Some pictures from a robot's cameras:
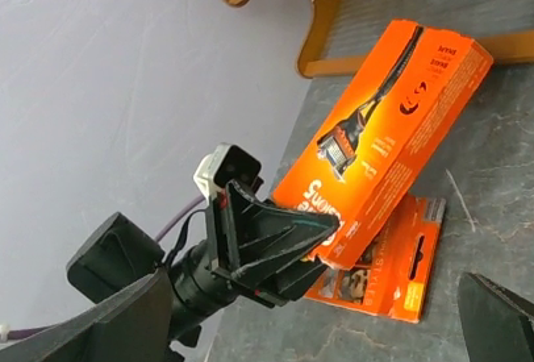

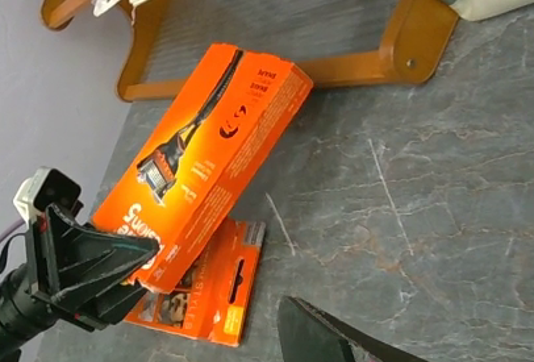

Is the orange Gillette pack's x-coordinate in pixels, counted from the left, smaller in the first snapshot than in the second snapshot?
No
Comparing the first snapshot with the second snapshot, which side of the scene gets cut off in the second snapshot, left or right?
Left
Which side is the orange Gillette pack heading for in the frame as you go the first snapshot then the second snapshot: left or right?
Left
